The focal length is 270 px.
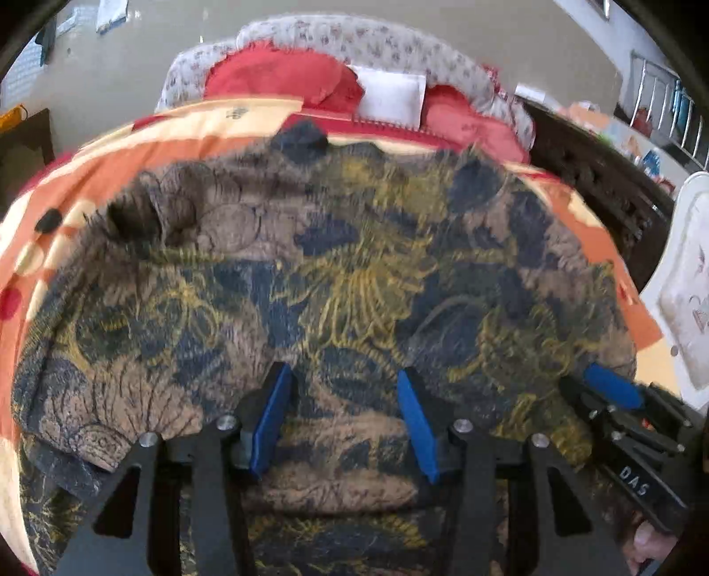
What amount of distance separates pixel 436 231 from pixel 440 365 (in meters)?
0.09

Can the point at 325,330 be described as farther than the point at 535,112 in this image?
No

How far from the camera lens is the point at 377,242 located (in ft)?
0.50

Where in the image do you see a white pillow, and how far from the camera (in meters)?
(392, 95), 0.546 meters

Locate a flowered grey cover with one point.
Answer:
(354, 35)

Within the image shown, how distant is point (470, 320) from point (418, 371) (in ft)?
0.14

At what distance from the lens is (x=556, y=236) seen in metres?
0.17

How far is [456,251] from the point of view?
6.14 inches

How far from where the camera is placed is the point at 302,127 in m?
0.16

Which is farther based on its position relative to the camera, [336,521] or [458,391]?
[458,391]

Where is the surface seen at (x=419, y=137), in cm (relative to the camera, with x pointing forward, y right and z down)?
(26.4, 8.9, -19.2)

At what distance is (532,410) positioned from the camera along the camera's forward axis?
10.5 centimetres

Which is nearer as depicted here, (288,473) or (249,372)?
(288,473)

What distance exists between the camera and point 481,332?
0.13 metres

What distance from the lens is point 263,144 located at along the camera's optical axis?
6.01 inches

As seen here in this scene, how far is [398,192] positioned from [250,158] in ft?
0.32

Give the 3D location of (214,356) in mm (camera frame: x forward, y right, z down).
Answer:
(107, -56, 23)

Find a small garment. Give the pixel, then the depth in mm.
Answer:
(354, 265), 144 mm

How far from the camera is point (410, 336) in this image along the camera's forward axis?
4.98 inches

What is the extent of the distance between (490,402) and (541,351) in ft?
0.18
